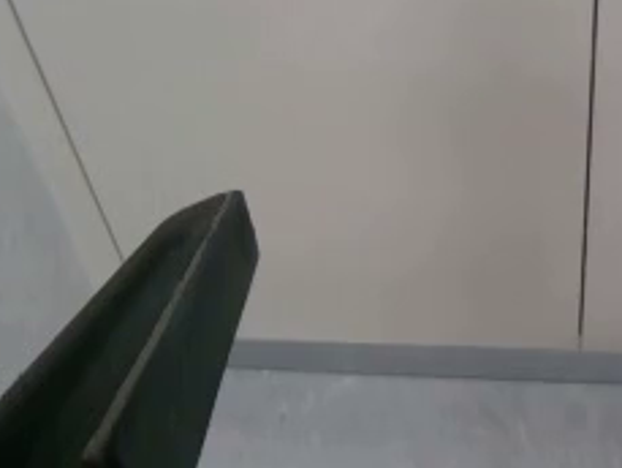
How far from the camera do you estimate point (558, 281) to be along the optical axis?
30.24 inches

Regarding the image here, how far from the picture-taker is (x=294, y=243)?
79.2 cm

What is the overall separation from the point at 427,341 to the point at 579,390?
0.641 ft

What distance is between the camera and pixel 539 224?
72.2 cm

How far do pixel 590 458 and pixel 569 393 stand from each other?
3.15 inches

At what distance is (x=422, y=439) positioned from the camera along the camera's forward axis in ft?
3.02

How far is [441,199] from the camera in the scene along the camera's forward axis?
2.381 ft

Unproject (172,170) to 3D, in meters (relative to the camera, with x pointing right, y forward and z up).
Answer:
(-0.106, 0.759, 0.051)

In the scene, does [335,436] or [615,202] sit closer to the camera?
[615,202]

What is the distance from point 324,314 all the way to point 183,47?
294 mm

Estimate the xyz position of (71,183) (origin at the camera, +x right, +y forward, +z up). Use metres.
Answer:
(-0.187, 0.785, 0.040)

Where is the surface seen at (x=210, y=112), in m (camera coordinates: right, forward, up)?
(-0.071, 0.710, 0.091)

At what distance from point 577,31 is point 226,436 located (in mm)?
582

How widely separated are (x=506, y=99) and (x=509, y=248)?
6.19 inches

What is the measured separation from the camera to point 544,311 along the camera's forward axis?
79.8cm

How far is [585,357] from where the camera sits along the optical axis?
0.89 metres

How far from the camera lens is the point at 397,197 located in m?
0.73

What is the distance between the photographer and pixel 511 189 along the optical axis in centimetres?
70.2

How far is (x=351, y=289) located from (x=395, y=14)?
0.952ft
